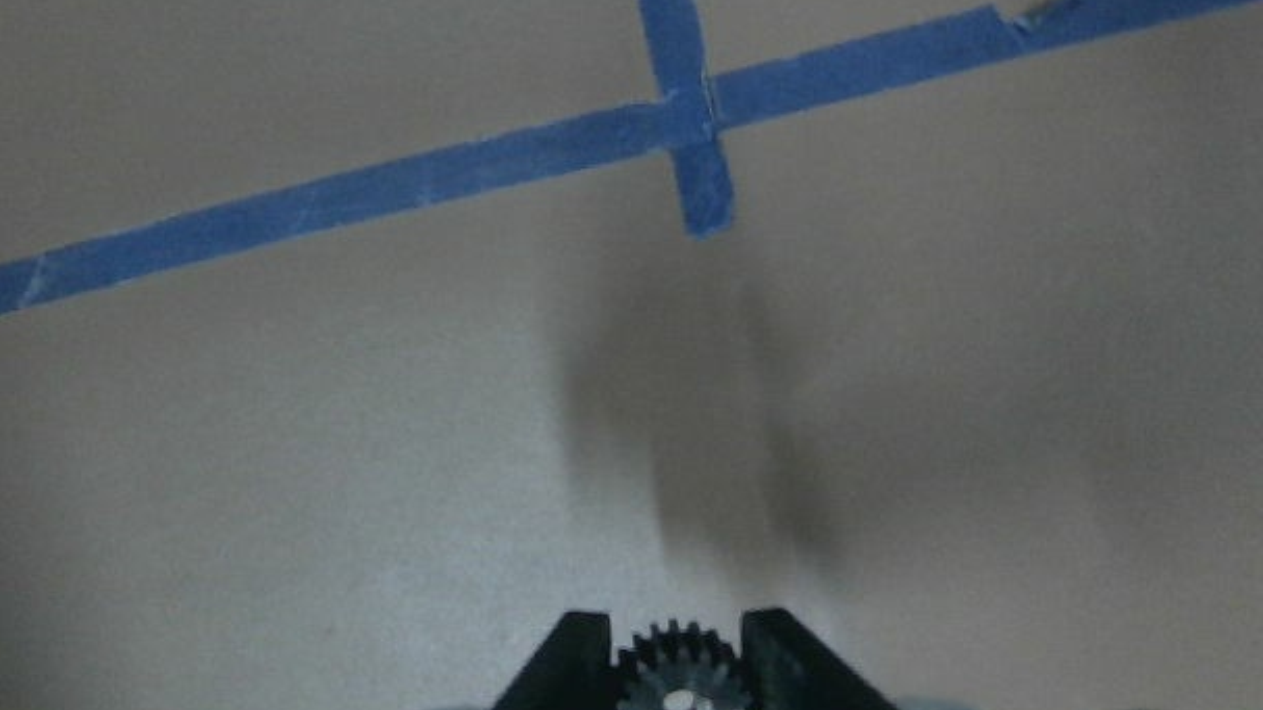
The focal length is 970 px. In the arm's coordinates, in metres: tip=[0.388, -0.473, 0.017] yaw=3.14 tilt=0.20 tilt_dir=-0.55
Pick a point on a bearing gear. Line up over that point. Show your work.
Bearing gear: pixel (683, 708)
Spot straight below the gripper: (685, 612)
Offset right in the image ≈ 0.004 m
Offset up in the image ≈ 0.000 m
Image right, in the arm's axes = (cos(yaw), sin(yaw)) = (cos(3.14), sin(3.14)) = (-1.000, 0.002)
Image up, in the arm's axes = (-sin(yaw), cos(yaw)) = (-0.002, -1.000)
Move = offset right * image right + offset up * image up = 0.004 * (-1.000, 0.002) + 0.000 * (-0.002, -1.000) = (-0.004, 0.000) m
Target = tip + move = (0.388, -0.473) + (-0.004, 0.000) = (0.384, -0.473) m
Length of the move = sqrt((-0.004)^2 + 0.000^2) = 0.004 m
Already lined up (within 0.02 m)? 0.004 < 0.02, so yes
